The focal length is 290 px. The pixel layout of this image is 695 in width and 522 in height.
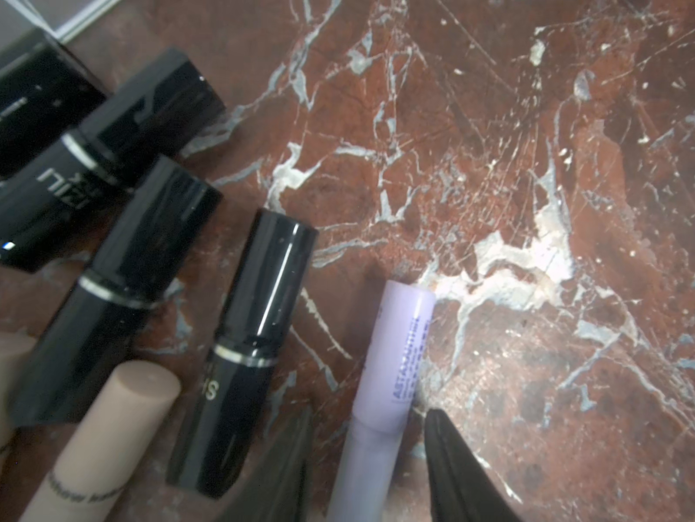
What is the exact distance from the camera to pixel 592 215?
10.6 cm

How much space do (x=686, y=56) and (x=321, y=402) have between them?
0.193m

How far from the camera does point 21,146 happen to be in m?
0.095

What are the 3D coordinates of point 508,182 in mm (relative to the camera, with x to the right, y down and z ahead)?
(61, -28, 106)

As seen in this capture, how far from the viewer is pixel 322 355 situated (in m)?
0.102

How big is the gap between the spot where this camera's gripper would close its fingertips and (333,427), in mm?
14

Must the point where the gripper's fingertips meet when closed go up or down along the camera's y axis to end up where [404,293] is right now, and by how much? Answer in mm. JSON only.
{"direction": "up", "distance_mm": 41}

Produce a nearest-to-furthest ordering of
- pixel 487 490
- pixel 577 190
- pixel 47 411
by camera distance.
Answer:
1. pixel 487 490
2. pixel 47 411
3. pixel 577 190

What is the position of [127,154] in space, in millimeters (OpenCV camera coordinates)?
(-63, -29, 89)

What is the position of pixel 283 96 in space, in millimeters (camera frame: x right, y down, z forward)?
(-22, -55, 106)

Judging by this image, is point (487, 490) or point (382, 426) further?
point (382, 426)

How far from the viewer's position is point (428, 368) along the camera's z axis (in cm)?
10.3

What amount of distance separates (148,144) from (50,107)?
0.100ft

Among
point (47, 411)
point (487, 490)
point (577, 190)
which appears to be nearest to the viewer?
point (487, 490)

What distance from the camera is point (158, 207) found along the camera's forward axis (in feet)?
0.284

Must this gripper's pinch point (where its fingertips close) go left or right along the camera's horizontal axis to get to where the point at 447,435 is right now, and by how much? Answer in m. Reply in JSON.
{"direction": "right", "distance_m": 0.021}

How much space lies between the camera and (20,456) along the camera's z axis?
10.0 centimetres

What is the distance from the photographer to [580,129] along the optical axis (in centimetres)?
10.8

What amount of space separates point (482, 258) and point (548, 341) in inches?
1.51

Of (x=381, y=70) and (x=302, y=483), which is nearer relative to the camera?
(x=302, y=483)

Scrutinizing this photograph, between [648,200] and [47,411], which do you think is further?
[648,200]

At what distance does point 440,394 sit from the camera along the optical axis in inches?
4.03

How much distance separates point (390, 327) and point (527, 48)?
11.4 centimetres

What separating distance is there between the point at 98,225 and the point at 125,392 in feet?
0.175

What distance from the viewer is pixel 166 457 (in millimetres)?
101

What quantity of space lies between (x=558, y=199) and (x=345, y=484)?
12.0 cm

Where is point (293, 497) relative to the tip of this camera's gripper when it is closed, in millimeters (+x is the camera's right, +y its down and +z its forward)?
(-21, 8, -18)
